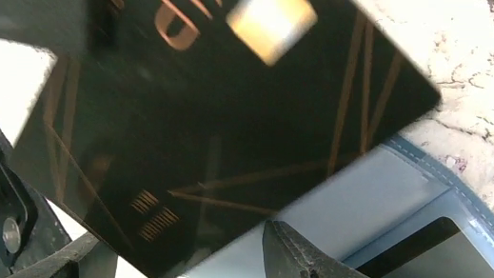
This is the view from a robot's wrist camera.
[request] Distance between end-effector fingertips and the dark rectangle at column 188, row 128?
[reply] 7.8 cm
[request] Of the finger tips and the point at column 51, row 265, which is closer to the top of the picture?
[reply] the finger tips
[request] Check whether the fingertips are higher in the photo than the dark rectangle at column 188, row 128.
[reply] no
